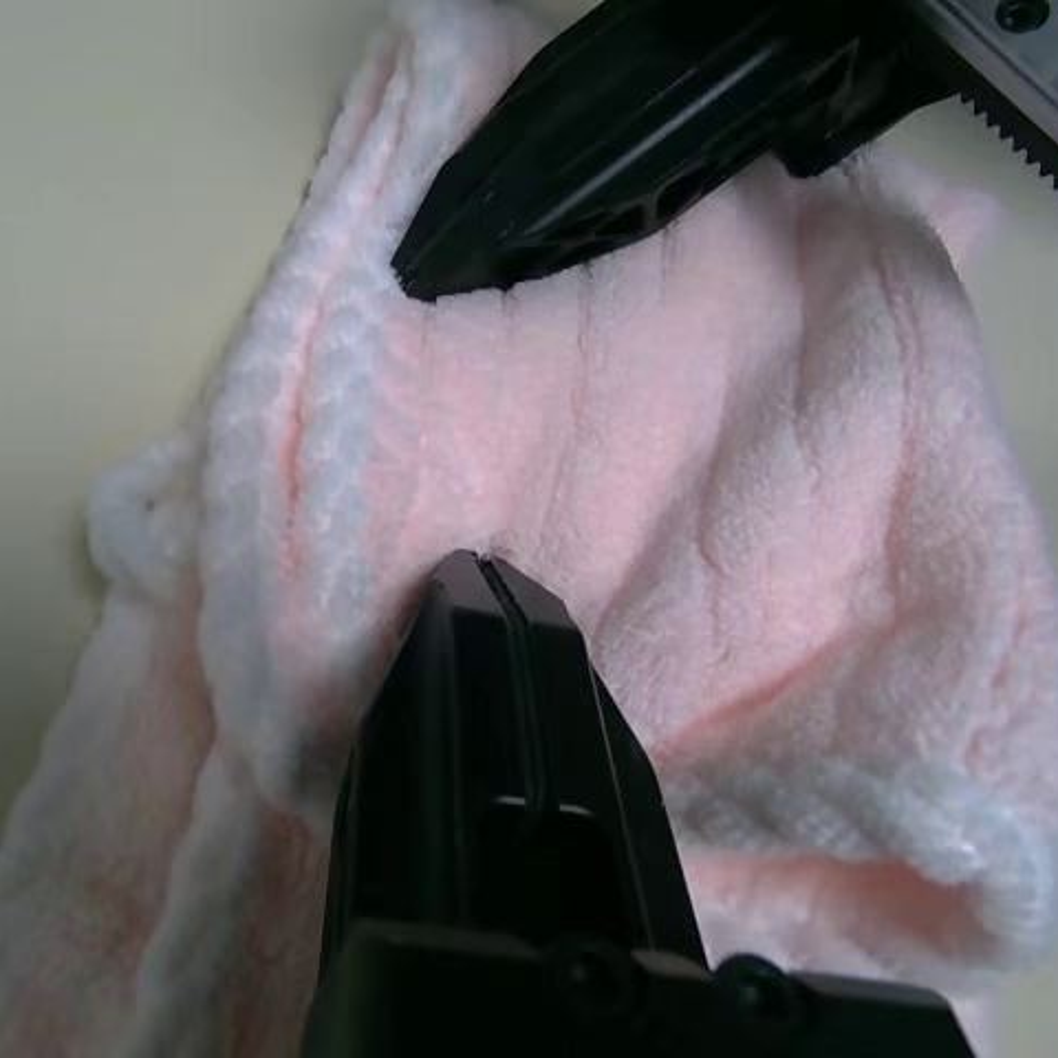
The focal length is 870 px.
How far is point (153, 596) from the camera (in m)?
0.131
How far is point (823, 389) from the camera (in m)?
0.154
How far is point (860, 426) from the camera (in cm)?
14.8
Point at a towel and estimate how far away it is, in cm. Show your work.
Location: (770, 554)
Edges: (89, 529), (1043, 529)
Apparent size = 1043 - 89 = 954 px
True size ~ 15.3 cm
Distance from the camera = focal length * true size / apparent size = 870 * 15.3 / 954 = 14.0 cm
